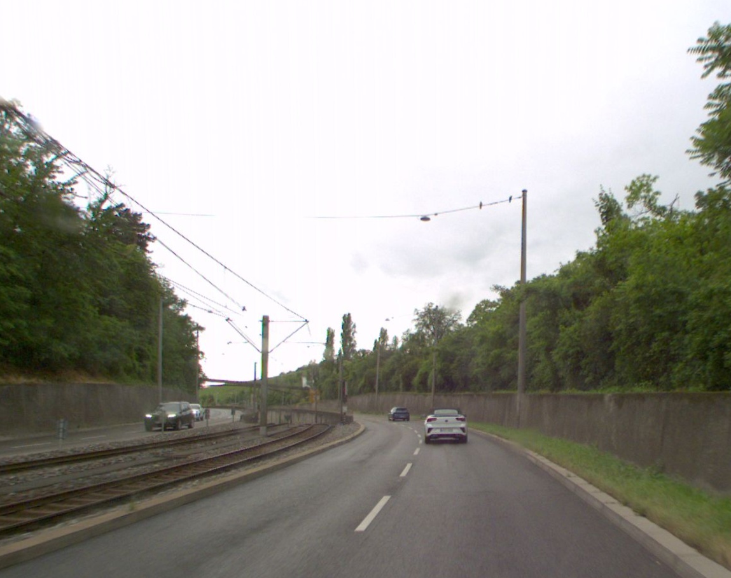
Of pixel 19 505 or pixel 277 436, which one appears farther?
pixel 277 436

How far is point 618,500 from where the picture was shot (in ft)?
25.0

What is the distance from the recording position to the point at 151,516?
29.7ft

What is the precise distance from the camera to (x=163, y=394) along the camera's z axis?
63.5 metres

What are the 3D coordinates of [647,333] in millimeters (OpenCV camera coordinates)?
(6965, 1013, 14333)

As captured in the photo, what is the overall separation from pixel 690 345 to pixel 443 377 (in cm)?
5290

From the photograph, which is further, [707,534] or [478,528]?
[478,528]

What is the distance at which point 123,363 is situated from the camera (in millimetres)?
55306

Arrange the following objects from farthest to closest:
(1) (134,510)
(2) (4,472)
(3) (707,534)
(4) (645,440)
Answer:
(2) (4,472) → (4) (645,440) → (1) (134,510) → (3) (707,534)

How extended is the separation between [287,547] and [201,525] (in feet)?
7.16

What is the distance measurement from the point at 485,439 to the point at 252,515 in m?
18.9

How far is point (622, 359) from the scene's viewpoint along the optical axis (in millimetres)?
16431

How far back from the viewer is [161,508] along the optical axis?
959 centimetres

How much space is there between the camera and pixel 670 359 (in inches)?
537

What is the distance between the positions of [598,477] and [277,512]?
5173mm

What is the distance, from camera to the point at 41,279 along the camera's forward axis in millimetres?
40120

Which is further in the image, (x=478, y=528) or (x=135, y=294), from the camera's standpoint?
(x=135, y=294)

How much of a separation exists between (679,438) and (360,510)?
17.1 feet

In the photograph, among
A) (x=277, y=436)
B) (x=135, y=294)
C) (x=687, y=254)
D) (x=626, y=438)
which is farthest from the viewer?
(x=135, y=294)

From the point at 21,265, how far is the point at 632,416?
3577 cm

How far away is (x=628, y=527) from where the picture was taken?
644 centimetres

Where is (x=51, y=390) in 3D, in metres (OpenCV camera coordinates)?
(-17.75, 6.14, 38.80)

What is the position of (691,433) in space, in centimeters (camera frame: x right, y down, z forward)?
(501, 213, 859)
